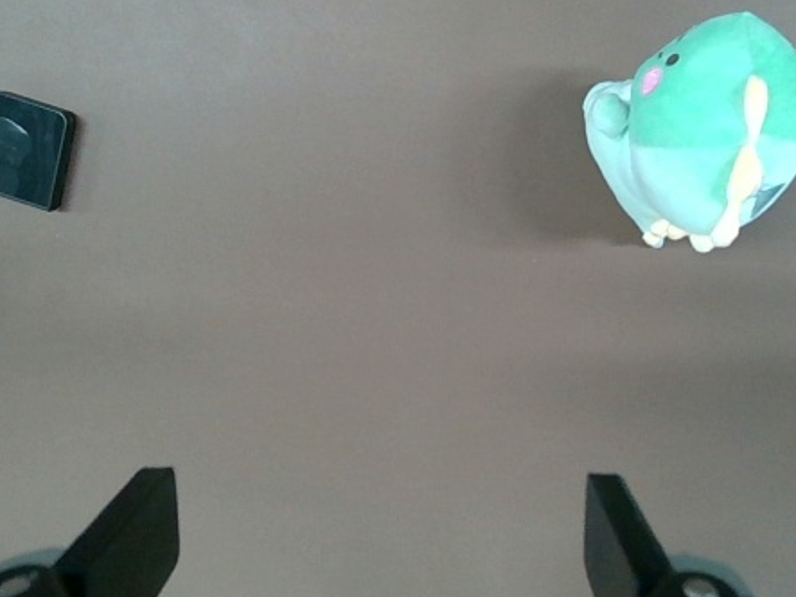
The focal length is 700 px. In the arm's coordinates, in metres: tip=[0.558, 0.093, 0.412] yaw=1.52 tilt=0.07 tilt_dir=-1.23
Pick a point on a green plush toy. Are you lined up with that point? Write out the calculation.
Green plush toy: pixel (699, 142)
Where the gripper would land: (450, 236)
Offset right in the picture ≈ 0.144 m
Offset up in the picture ≈ 0.076 m
Picture right, in the arm's axes = (cos(yaw), sin(yaw)) = (cos(1.52), sin(1.52)) = (0.051, 0.999)
Picture up, in the arm's axes = (-sin(yaw), cos(yaw)) = (-0.999, 0.051)
Move = offset right × picture right + offset up × picture up = 0.144 × (0.051, 0.999) + 0.076 × (-0.999, 0.051) = (-0.069, 0.148) m
Goal = tip + move = (0.558, 0.093) + (-0.069, 0.148) = (0.489, 0.241) m
Length of the move = √((-0.069)² + 0.148²) = 0.163 m
Lined up (within 0.02 m)? 0.163 ≥ 0.02, so no
